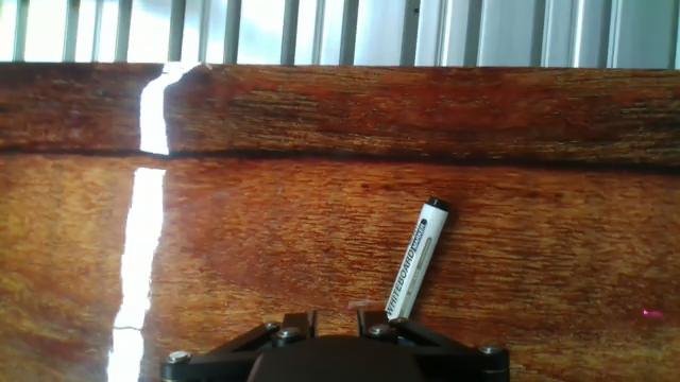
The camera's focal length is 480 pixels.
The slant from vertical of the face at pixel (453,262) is 90°.
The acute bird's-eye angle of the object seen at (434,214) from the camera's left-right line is 69°.
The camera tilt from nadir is 8°.
